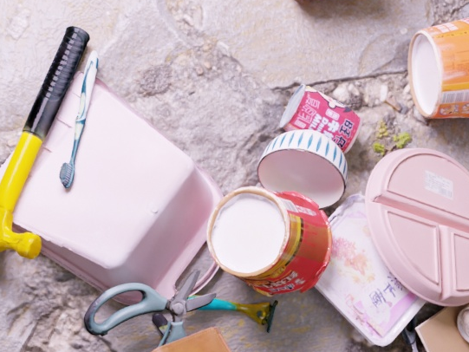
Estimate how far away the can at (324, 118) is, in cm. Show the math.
Edges: (286, 105), (356, 136)
Physical size across the view ≈ 10.2 cm
Apparent size = √((356 − 286)² + (136 − 105)²) = 77 px
Focal length ≈ 800 px
Depth = focal length × physical size ÷ apparent size = 800 × 10.2 ÷ 77 = 106.0 cm
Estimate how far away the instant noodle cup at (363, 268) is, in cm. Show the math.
Edges: (329, 216), (399, 335)
Physical size across the view ≈ 18.4 cm
Apparent size = √((399 − 329)² + (335 − 216)²) = 138 px
Depth = focal length × physical size ÷ apparent size = 800 × 18.4 ÷ 138 = 106.7 cm
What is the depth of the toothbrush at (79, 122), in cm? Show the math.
Edges: (94, 50), (64, 188)
Physical size across the view ≈ 17.2 cm
Apparent size = √((94 − 64)² + (188 − 50)²) = 141 px
Depth = focal length × physical size ÷ apparent size = 800 × 17.2 ÷ 141 = 97.6 cm
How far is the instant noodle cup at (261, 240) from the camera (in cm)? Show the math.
Edges: (206, 240), (331, 240)
Physical size across the view ≈ 15.3 cm
Apparent size = 331 − 206 = 125 px
Depth = focal length × physical size ÷ apparent size = 800 × 15.3 ÷ 125 = 97.9 cm
